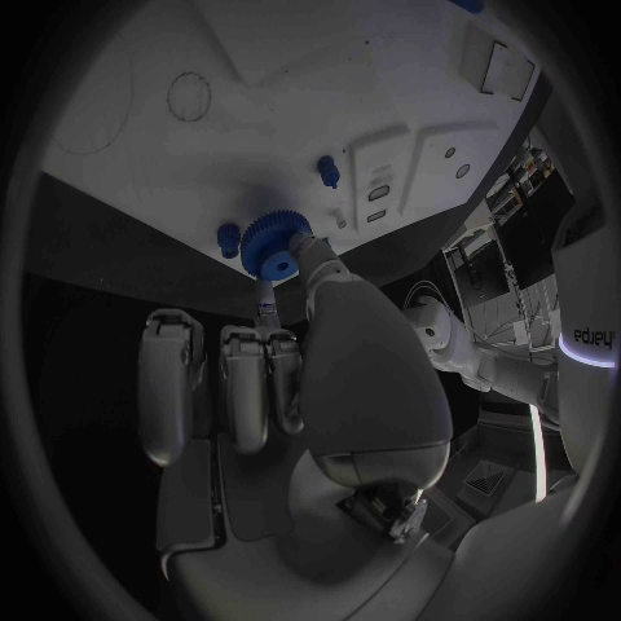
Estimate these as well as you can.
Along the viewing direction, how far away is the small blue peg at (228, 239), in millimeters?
139 millimeters
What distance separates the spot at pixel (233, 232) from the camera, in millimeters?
142 millimeters
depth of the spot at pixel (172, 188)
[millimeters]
87 millimeters
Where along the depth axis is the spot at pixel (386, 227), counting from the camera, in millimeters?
235 millimeters
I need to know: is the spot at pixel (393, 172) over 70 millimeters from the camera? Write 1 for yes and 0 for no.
1
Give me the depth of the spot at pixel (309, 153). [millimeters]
108 millimeters
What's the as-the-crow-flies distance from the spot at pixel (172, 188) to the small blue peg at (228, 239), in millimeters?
59 millimeters
